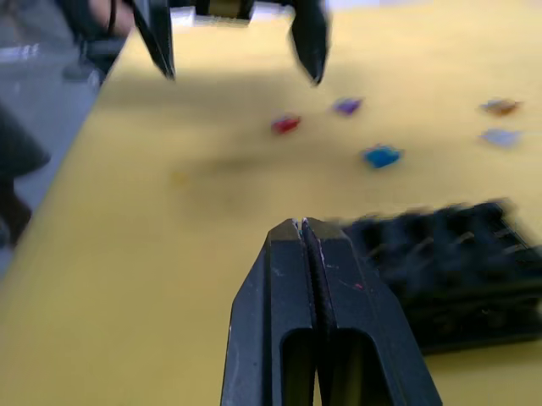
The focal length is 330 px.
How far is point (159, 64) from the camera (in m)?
0.166
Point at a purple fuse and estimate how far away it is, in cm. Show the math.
Pixel: (346, 106)
Opposite edges: (333, 107), (360, 107)
Apparent size = 360 − 333 = 27 px
Actual size ≈ 2.1 cm
Depth = focal length × actual size / apparent size = 330 × 2.1 / 27 = 25.7 cm
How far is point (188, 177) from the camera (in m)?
0.212
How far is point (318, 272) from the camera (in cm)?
6.8
